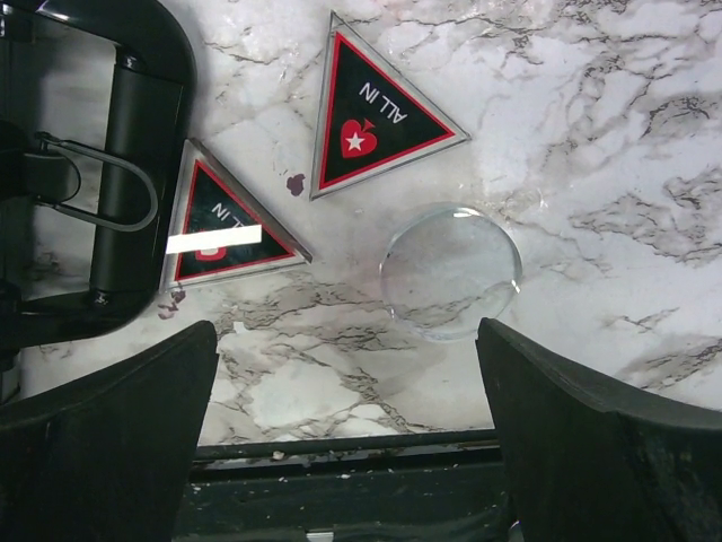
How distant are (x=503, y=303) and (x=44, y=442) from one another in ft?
0.601

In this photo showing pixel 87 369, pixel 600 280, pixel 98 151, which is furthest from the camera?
pixel 87 369

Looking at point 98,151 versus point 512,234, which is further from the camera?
point 512,234

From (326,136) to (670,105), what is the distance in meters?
0.139

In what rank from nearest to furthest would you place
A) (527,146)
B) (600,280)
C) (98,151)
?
(98,151) < (527,146) < (600,280)

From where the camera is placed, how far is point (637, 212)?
19.3 centimetres

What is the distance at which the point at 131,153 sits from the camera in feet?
0.530

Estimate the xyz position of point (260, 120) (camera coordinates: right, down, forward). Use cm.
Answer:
(-4.2, -6.2, 17.8)

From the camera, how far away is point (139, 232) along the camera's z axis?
0.176 m

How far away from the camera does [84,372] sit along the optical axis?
0.226 metres

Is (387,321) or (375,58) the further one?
(387,321)

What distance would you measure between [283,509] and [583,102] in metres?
0.267

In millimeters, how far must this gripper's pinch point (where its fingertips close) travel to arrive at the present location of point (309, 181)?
73

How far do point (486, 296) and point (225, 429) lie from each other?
0.513 ft

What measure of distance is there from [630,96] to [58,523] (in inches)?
8.59

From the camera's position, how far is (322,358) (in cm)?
22.2

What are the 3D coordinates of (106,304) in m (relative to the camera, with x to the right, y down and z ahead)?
(-0.109, 0.013, 0.185)

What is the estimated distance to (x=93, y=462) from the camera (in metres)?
0.081

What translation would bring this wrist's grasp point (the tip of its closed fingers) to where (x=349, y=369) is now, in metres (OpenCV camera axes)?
(-0.002, 0.029, 0.076)

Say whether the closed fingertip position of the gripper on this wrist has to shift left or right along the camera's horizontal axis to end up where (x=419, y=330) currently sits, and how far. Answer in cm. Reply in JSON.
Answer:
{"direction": "right", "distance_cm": 3.2}

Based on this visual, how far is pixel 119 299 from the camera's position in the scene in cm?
18.6

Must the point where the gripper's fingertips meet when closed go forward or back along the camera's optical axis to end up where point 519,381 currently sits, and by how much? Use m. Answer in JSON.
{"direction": "back", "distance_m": 0.039}

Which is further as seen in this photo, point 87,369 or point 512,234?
point 87,369

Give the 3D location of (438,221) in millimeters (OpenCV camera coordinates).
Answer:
(32, -23, 194)

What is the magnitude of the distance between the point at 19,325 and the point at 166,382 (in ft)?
0.333

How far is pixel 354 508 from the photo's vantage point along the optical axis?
26.4 cm

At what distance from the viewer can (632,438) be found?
0.208ft
